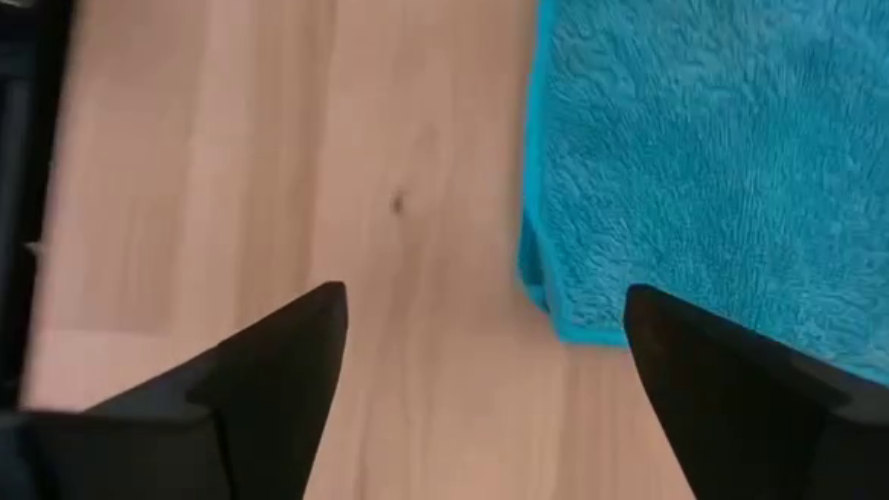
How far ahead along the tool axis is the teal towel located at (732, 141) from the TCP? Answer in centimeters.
around 8.2 centimeters

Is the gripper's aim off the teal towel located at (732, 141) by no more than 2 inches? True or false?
false

